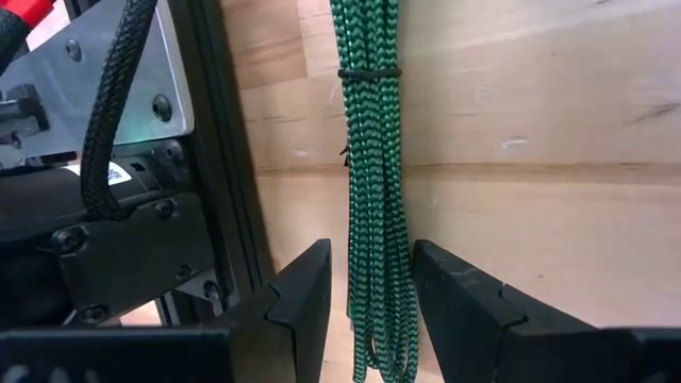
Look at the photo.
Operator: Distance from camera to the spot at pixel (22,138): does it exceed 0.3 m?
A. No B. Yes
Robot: A
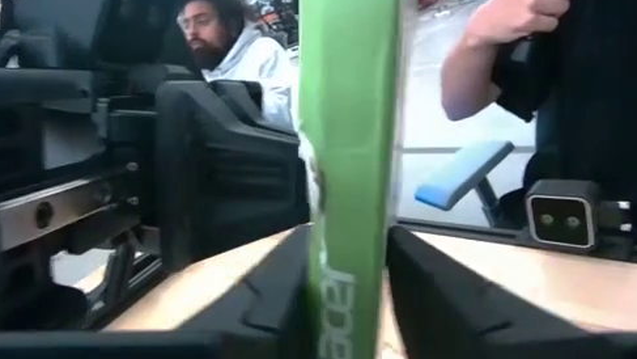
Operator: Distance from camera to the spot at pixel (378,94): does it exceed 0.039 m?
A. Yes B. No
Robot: A
